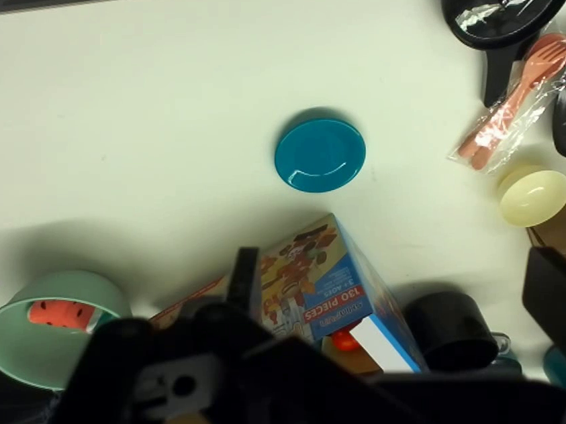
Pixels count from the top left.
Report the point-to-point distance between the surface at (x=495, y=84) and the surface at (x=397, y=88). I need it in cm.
10.1 cm
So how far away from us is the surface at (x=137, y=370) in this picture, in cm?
9.7 cm
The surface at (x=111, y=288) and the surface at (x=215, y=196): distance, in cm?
16.6 cm
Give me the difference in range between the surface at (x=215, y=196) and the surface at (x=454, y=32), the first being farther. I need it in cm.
11.8 cm
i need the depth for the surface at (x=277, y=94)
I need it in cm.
49.6 cm
